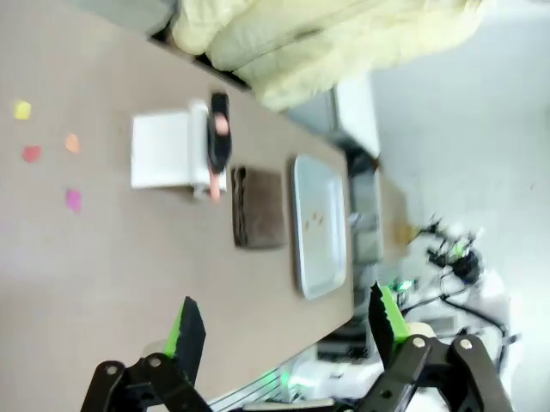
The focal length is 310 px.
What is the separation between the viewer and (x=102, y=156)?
1.164ft

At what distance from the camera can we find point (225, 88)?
1.903 feet

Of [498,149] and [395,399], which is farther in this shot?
[498,149]

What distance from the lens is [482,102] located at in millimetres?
3033

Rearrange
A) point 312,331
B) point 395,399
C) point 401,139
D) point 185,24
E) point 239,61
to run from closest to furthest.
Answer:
point 395,399 → point 185,24 → point 239,61 → point 312,331 → point 401,139

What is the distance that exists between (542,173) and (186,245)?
4295 millimetres

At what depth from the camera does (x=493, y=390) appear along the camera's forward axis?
0.07 m

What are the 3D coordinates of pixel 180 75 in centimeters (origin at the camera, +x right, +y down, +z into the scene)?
(-17.3, -25.4, 47.7)

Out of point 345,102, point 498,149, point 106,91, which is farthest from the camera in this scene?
point 498,149

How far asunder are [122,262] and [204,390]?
262 mm

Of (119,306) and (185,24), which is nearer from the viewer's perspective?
(119,306)

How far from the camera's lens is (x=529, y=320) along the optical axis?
2.85m

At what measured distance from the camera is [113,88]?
0.37 m

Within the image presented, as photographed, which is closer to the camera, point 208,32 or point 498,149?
point 208,32

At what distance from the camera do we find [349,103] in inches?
52.19

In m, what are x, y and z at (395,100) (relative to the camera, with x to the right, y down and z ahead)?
(1.421, -1.503, 3.475)

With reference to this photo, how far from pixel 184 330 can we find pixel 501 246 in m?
4.15

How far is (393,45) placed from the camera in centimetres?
59.4

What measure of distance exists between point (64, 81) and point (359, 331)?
2.32 m

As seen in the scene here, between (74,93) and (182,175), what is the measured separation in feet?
0.62

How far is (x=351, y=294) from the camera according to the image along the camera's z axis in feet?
3.59

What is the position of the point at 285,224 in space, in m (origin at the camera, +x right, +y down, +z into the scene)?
(0.011, 0.006, 0.735)

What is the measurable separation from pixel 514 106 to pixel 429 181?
61.87 inches
